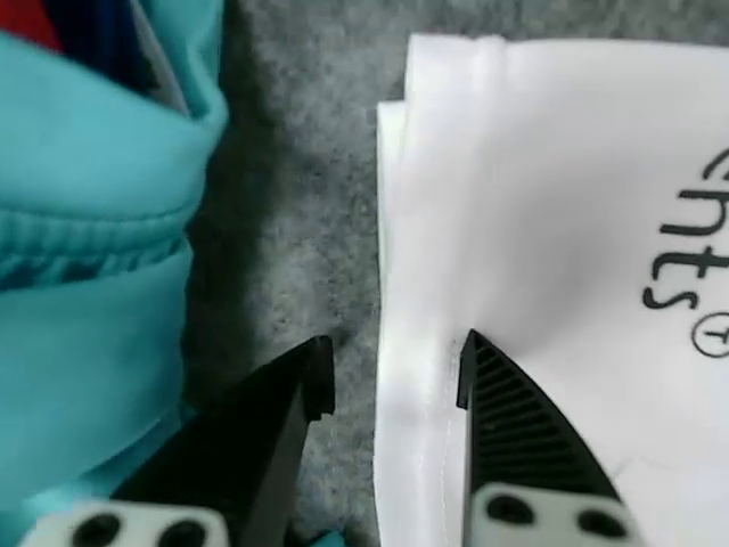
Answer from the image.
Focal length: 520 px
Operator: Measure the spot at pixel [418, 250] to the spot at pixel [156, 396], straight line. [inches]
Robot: 2.8 inches
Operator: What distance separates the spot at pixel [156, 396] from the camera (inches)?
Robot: 4.7 inches
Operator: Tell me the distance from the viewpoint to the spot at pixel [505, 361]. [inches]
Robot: 4.5 inches
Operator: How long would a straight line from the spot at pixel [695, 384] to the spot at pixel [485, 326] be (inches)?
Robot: 2.2 inches
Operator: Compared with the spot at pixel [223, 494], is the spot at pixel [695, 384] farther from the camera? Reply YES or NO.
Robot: YES
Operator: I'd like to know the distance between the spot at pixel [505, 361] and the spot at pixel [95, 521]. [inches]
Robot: 3.3 inches
